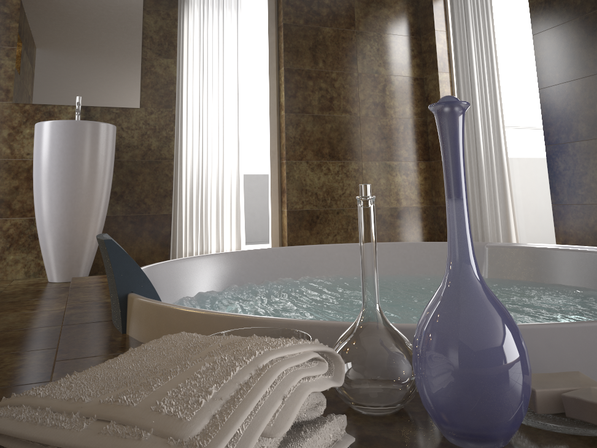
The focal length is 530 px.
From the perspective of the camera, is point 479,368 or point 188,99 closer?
point 479,368

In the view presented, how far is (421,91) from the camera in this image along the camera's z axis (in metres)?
4.35

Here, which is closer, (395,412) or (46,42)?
(395,412)

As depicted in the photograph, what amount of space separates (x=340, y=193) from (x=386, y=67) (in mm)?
1122

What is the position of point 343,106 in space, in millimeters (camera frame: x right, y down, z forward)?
(358, -908, 4084)

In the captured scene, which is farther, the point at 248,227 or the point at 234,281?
the point at 248,227

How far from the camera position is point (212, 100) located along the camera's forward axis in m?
3.68

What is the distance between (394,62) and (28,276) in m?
3.05

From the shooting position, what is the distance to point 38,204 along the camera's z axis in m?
3.04

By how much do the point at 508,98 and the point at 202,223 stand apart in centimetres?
257

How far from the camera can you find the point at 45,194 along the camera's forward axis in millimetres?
3006

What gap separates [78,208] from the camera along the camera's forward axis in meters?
3.04

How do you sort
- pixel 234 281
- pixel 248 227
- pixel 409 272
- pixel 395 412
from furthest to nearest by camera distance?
pixel 248 227
pixel 409 272
pixel 234 281
pixel 395 412

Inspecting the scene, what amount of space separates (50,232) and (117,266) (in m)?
2.02

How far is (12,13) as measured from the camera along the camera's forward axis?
3207 mm

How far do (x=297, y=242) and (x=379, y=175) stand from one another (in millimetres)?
854

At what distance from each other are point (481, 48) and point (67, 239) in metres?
2.97

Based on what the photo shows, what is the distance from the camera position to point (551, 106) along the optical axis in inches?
125

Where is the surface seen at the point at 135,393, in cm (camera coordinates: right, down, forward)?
(-15, 15, 52)

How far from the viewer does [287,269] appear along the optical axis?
7.98 ft

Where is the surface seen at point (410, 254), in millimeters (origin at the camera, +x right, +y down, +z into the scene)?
(516, 133, 2550)

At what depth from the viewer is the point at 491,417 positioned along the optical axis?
2.10 feet

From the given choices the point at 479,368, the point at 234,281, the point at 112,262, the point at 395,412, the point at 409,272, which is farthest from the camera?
the point at 409,272
